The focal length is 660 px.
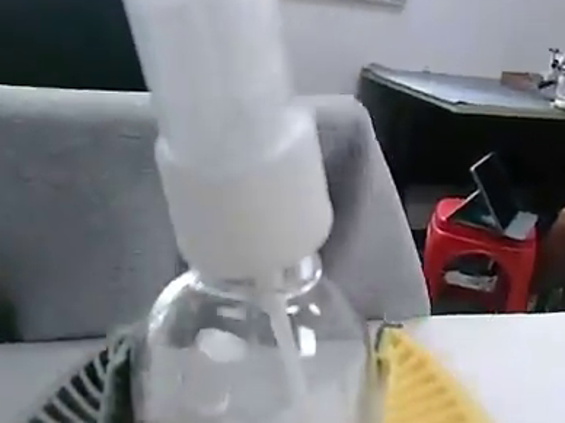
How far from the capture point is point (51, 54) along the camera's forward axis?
0.656m

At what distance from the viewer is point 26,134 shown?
1.187 feet

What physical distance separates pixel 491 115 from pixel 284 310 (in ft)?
6.486

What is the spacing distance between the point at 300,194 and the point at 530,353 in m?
0.501

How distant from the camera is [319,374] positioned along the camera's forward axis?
0.104m

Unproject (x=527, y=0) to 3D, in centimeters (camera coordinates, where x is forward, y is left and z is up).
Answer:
(236.0, -84.1, 72.8)

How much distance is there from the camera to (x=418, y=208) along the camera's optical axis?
211.4 centimetres

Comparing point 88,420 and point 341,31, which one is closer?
point 88,420

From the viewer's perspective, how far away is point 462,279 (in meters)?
1.755

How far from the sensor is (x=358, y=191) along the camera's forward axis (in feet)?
1.547

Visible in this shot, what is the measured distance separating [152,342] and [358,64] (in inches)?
88.96

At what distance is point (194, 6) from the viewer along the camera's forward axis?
3.20 inches

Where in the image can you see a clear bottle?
[243,400]

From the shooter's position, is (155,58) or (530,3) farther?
(530,3)

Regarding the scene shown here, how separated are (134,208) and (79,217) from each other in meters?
0.035

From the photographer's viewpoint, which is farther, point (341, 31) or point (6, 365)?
point (341, 31)

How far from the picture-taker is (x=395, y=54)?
2309 millimetres

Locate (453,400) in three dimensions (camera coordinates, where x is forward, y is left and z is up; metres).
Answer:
(0.105, -0.026, -0.029)
